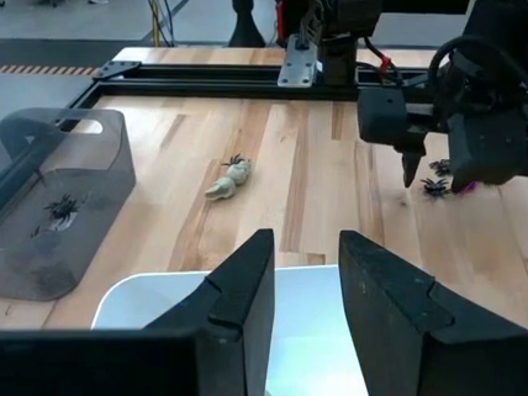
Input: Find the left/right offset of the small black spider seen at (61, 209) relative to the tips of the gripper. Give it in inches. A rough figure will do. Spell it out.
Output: left nine inches
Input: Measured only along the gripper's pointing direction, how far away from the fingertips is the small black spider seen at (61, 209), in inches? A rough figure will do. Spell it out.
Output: twelve inches
